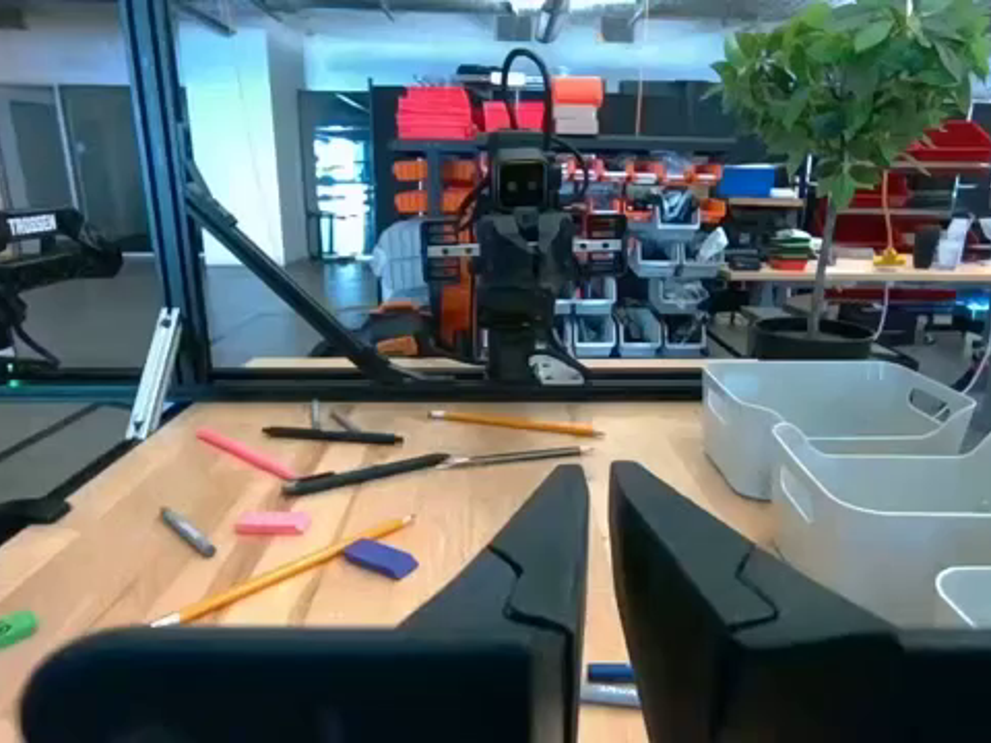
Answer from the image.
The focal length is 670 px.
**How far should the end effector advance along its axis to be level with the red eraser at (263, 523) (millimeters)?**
325 millimeters

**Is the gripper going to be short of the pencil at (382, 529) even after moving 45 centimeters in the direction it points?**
no

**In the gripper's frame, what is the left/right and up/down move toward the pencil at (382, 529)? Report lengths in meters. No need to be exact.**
left by 0.12 meters and down by 0.22 meters

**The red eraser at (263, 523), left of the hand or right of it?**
left

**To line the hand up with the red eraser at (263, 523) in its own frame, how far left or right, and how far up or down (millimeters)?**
left by 207 millimeters and down by 219 millimeters

